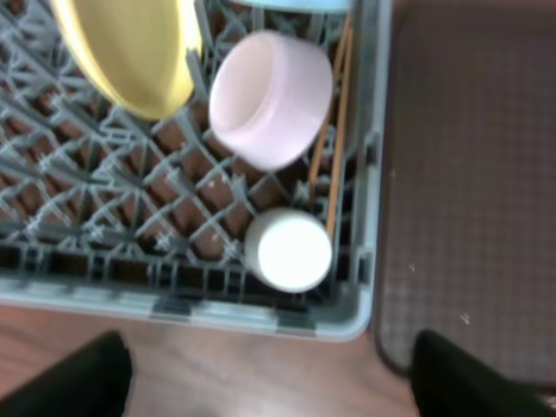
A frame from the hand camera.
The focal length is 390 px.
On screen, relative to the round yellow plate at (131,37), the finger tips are lower.
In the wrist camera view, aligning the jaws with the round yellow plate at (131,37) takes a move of 11.1 cm left and 6.4 cm up.
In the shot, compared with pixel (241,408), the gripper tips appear higher.
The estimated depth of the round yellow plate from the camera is 31.8 cm.
